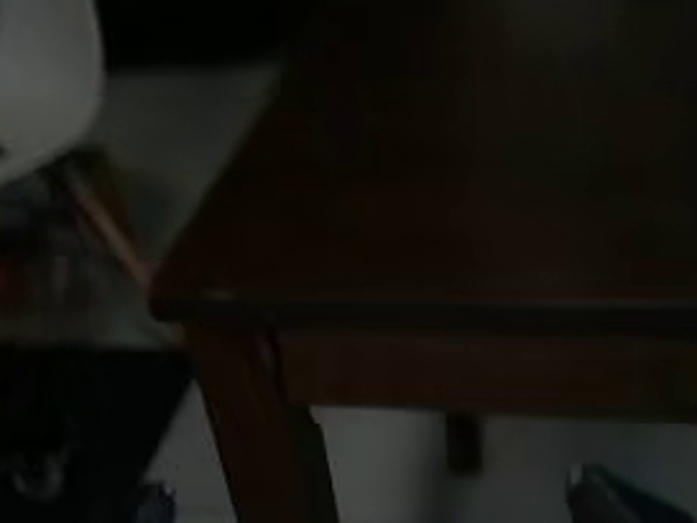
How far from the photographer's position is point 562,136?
0.47 m

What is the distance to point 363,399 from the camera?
16.60 inches

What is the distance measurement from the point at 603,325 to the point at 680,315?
0.03 meters

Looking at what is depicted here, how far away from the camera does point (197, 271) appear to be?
1.362 feet

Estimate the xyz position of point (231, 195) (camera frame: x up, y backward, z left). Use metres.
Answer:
(0.029, -0.468, 0.053)

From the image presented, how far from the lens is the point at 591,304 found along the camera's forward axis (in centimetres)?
36.7

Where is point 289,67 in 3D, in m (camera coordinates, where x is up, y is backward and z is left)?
(0.109, -0.605, 0.034)

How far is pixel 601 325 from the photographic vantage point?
37.2 cm

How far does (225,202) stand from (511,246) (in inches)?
5.20

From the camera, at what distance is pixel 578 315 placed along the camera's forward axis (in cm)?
37.1

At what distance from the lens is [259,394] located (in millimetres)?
430

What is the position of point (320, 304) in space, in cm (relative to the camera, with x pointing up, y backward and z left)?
(-1.7, -39.4, 1.1)

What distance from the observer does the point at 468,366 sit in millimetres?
401

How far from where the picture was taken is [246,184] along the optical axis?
47.3 centimetres
